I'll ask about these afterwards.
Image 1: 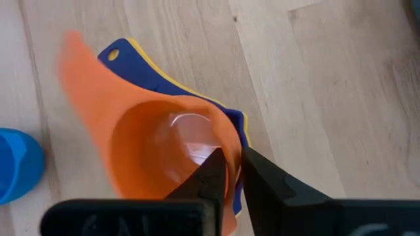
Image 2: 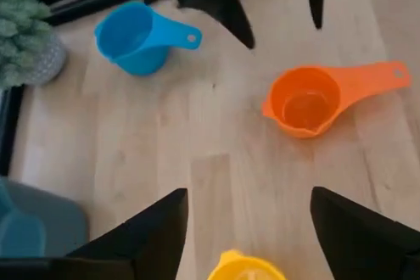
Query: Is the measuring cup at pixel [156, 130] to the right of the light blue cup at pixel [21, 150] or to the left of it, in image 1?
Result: right
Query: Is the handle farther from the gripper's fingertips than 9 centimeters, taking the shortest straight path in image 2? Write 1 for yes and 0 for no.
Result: 1
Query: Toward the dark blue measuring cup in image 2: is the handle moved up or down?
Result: up
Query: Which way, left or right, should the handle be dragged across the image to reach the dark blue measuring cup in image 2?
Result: left
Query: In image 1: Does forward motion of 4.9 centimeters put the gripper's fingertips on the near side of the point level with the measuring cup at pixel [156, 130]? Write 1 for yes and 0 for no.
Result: 0
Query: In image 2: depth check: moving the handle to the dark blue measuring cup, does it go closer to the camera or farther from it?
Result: farther
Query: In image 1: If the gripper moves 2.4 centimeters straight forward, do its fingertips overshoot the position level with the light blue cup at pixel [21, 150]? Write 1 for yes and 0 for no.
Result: 0
